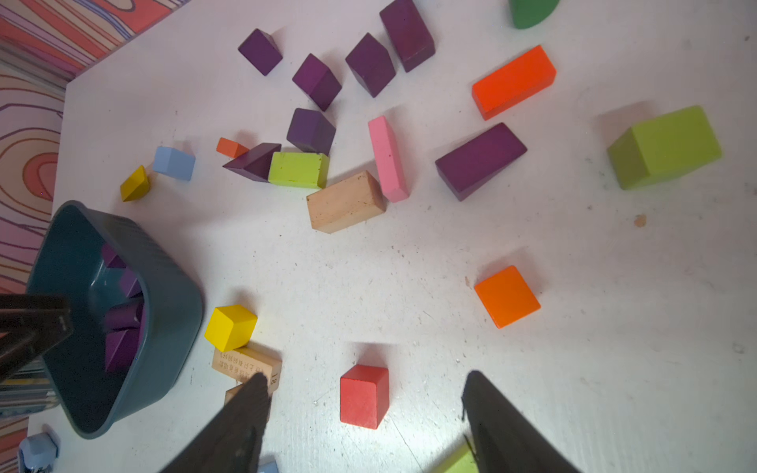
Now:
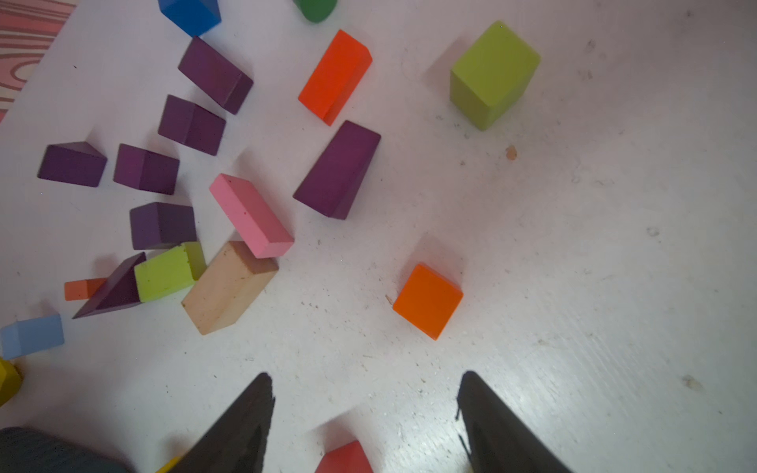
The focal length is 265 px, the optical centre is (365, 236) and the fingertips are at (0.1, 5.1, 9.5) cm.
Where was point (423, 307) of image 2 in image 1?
[499, 300]
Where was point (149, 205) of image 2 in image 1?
[314, 112]
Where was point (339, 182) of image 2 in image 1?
[476, 170]
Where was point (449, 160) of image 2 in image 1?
[578, 199]
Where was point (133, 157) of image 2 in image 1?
[315, 69]
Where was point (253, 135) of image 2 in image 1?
[413, 96]
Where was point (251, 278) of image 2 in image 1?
[370, 206]
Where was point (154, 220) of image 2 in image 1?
[314, 125]
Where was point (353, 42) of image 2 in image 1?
[546, 61]
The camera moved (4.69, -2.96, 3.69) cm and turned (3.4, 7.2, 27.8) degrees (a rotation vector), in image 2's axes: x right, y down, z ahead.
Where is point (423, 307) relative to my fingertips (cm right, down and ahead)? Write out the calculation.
In image 1: (499, 300)
Lens distortion: small
With the camera's turn undone = (499, 300) rotated by (-3.4, -7.2, -27.8) degrees = (478, 253)
Shift in x = 478 - 423 = 55 px
Pixels from centre = 478 - 365 = 113 px
Depth = (focal length · move right - pixels from centre · move ahead) / shift = (265 · 4.69 - 113 · 3.69) / 55 = (1242.85 - 416.97) / 55 = 825.88 / 55 = 15.0 cm
Right of the camera ≈ 3.3 cm
Down from the camera ≈ 3.8 cm
From the fingertips = (right, down, depth) - fingertips = (3.3, 3.8, 15.0) - (0.1, 5.1, 9.5) = (3.2, -1.3, 5.5) cm
Would the fingertips close on that exact spot? no
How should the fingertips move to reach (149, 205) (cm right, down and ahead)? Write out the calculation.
In image 1: (314, 112)
Lens distortion: small
With the camera's turn undone = (314, 112) rotated by (-3.4, -7.2, -27.8) degrees = (231, 172)
Shift in x = 231 - 149 = 82 px
Pixels from centre = 231 - 365 = -134 px
Depth = (focal length · move right - pixels from centre · move ahead) / shift = (265 · 4.69 - (-134) · 3.69) / 82 = (1242.85 - (-494.46)) / 82 = 1737.31 / 82 = 21.2 cm
Right of the camera ≈ -17.3 cm
Down from the camera ≈ -2.3 cm
From the fingertips = (right, down, depth) - fingertips = (-17.3, -2.3, 21.2) - (0.1, 5.1, 9.5) = (-17.4, -7.4, 11.7) cm
Would the fingertips close on that exact spot? no
